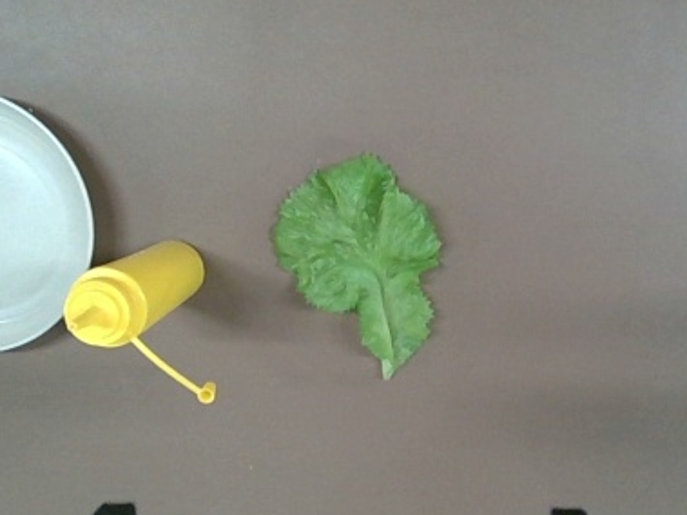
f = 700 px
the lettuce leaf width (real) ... 141 mm
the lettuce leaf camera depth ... 526 mm
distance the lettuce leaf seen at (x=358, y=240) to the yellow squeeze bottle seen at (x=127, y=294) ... 180 mm
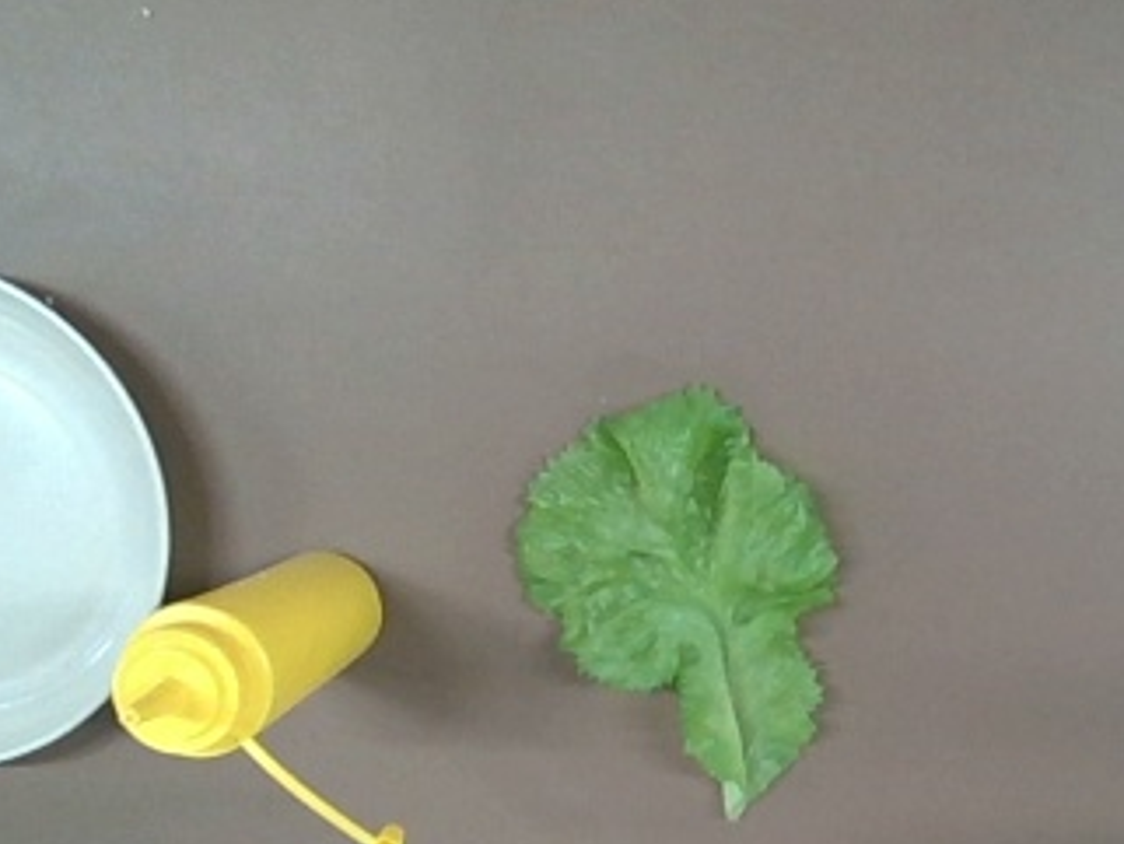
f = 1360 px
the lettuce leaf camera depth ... 527 mm
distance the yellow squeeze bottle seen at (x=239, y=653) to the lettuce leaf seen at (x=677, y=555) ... 178 mm
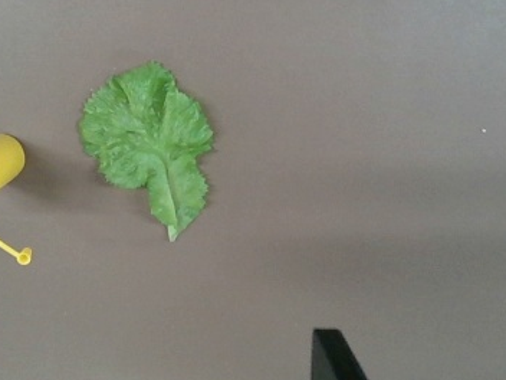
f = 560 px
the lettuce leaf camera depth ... 523 mm
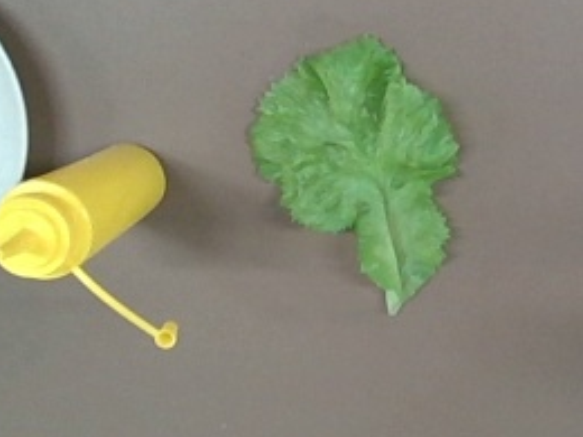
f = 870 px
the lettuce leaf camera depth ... 525 mm
